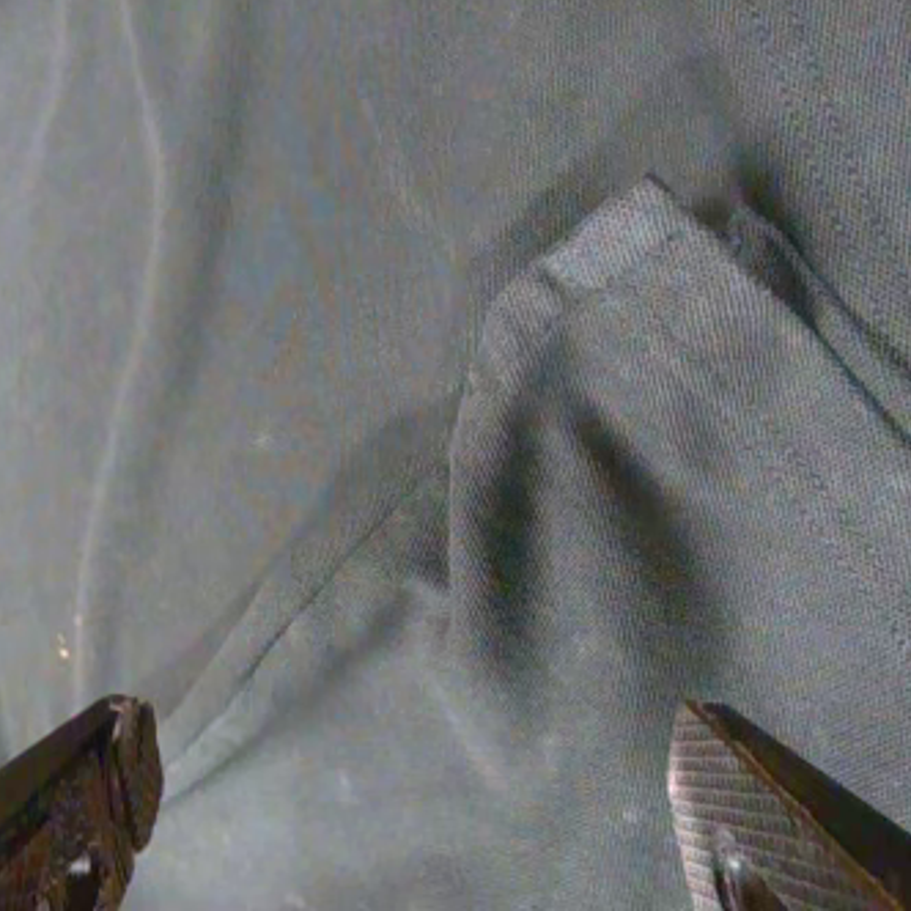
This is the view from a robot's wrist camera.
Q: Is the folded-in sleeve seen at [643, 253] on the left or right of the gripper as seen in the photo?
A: Right
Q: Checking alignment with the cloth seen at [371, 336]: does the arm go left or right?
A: Left
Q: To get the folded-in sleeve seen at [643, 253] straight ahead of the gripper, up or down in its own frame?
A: Up
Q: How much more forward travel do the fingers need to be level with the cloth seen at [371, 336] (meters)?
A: Approx. 0.116 metres
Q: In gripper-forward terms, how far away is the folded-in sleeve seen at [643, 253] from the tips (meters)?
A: Approx. 0.084 metres
